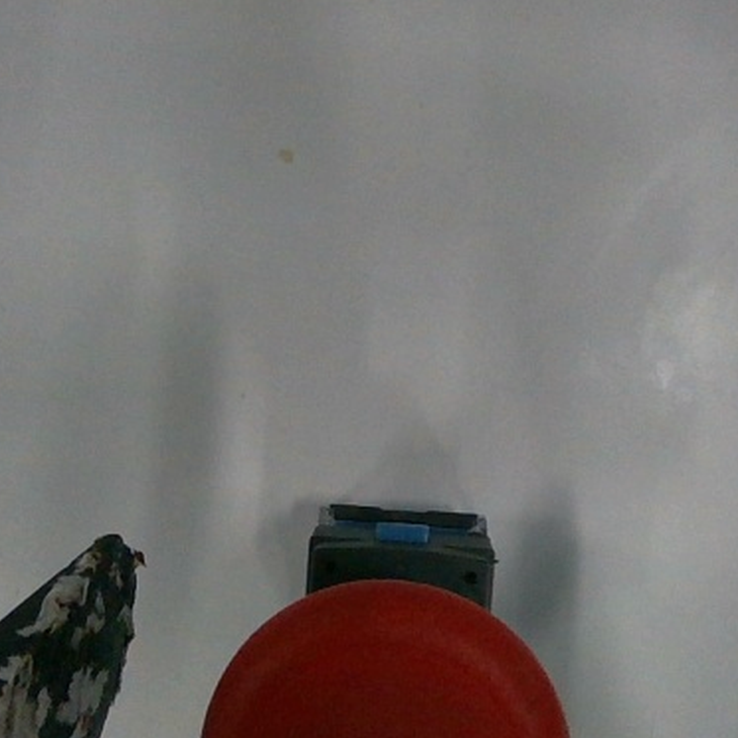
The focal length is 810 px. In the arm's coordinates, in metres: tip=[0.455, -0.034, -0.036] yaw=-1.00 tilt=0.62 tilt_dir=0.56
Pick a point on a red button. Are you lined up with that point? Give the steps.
Red button: pixel (384, 721)
Going straight down, the gripper lands at: (457, 538)
Offset right in the picture ≈ -0.011 m
Offset up in the picture ≈ -0.015 m
Picture right, in the arm's axes = (cos(yaw), sin(yaw)) = (cos(-1.00), sin(-1.00)) = (0.540, -0.841)
Picture up, in the arm's axes = (-sin(yaw), cos(yaw)) = (0.841, 0.540)
Move = offset right × picture right + offset up × picture up = -0.011 × (0.540, -0.841) + (-0.015) × (0.841, 0.540) = (-0.019, 0.001) m
Goal = tip + move = (0.455, -0.034) + (-0.019, 0.001) = (0.436, -0.033) m
Distance to move = √((-0.019)² + 0.001²) = 0.019 m
Lined up (within 0.02 m)? 0.019 < 0.02, so yes
